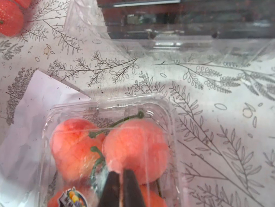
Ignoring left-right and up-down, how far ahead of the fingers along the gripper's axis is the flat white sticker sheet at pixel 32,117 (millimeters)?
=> 88 millimeters.
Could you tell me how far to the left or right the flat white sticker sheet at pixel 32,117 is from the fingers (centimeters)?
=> 9.2 centimeters to the left.
